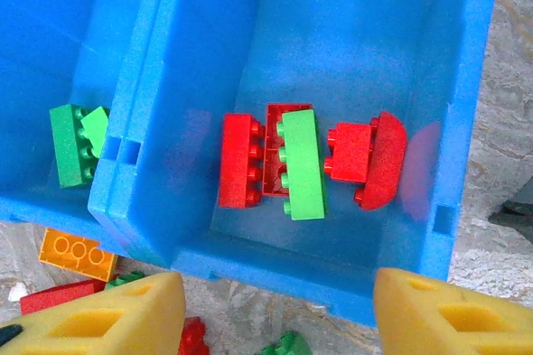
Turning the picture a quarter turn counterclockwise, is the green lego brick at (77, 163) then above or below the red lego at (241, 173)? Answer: Below
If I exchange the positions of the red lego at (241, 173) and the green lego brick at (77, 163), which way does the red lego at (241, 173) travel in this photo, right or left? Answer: Left
